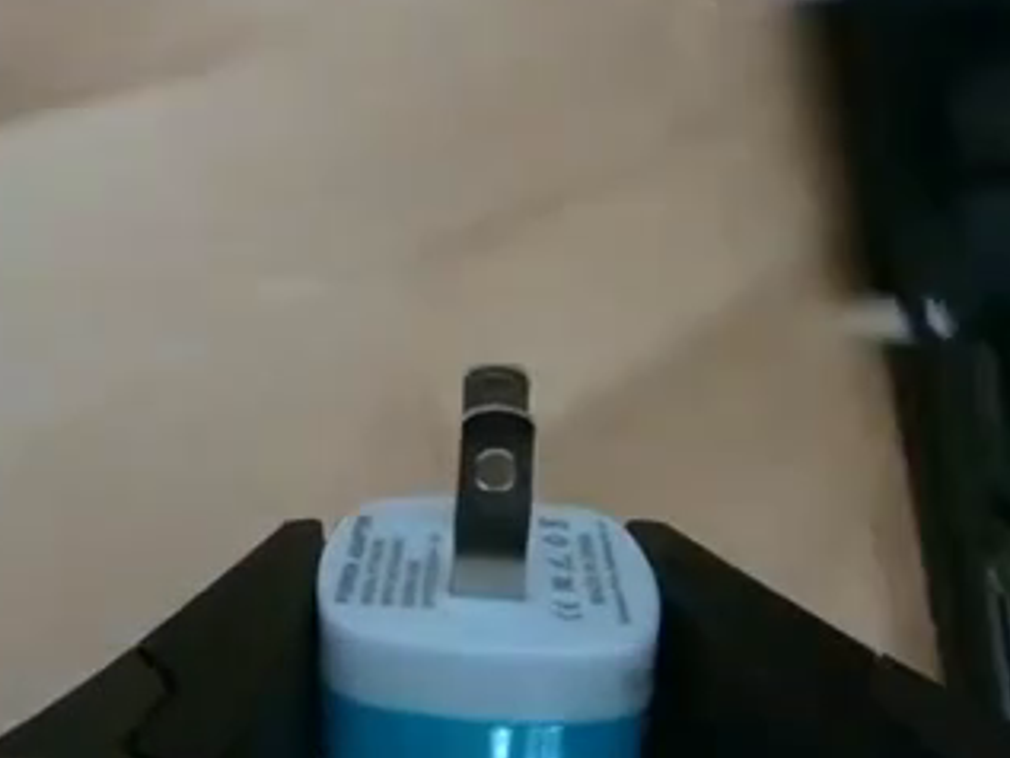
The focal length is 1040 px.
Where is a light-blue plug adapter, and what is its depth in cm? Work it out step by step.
Position in the image: (479, 711)
Opposite edges: (320, 656), (654, 656)
Size in pixels = 654 - 320 = 334 px
Physical size ~ 2.6 cm
Depth = focal length * physical size / size in pixels = 1040 * 2.6 / 334 = 8.1 cm
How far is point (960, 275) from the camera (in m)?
0.32
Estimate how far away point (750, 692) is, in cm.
7.2
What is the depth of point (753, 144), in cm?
29.7
